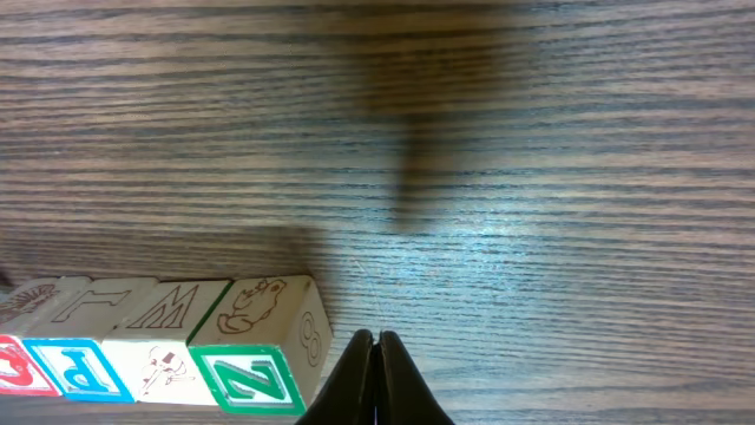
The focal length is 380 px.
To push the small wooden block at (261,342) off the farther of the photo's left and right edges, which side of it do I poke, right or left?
left
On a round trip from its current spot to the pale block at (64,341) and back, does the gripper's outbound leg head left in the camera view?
yes
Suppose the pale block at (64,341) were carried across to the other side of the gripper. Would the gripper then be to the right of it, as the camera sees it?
no
